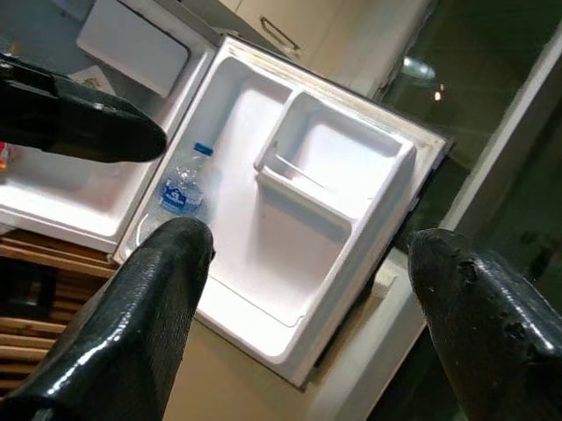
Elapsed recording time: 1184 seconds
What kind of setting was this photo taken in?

It is indoors, in front of a small white fridge with its door open.

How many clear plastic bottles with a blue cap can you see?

There is one clear plastic bottle with a blue cap.

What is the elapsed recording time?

1184 seconds

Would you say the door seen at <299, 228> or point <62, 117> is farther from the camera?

the door seen at <299, 228>

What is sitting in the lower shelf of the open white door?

A plastic water bottle

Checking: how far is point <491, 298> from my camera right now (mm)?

66 mm

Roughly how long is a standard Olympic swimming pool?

50 metres

